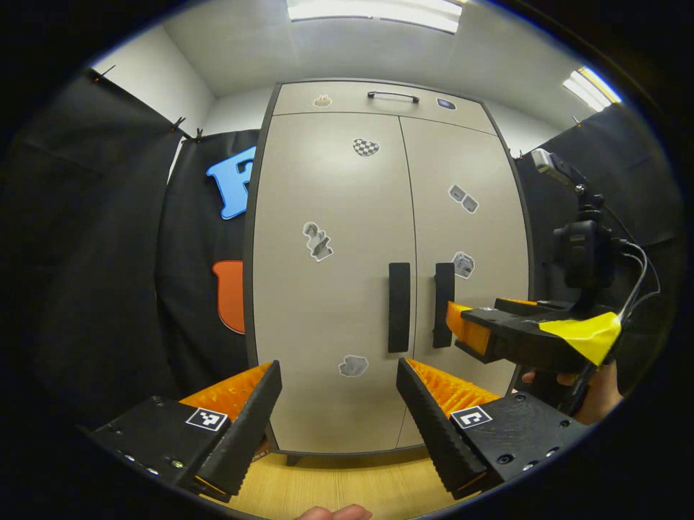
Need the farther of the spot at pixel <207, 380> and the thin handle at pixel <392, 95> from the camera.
the spot at pixel <207, 380>

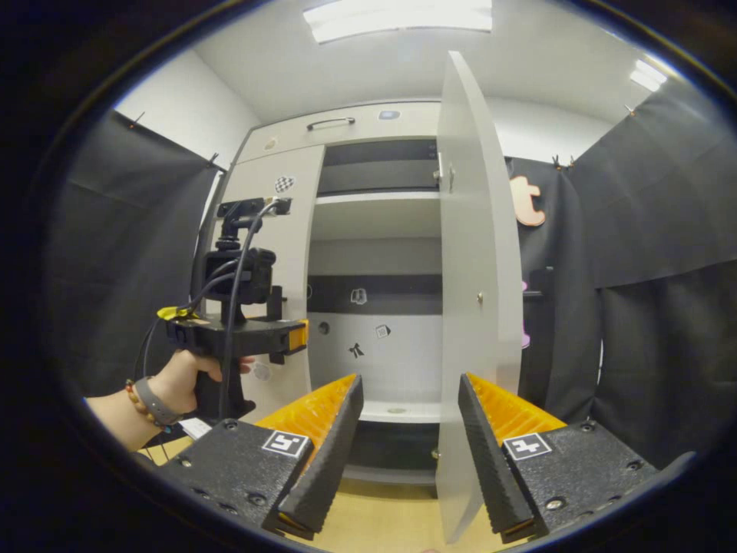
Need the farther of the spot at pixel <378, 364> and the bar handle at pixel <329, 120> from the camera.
the spot at pixel <378, 364>

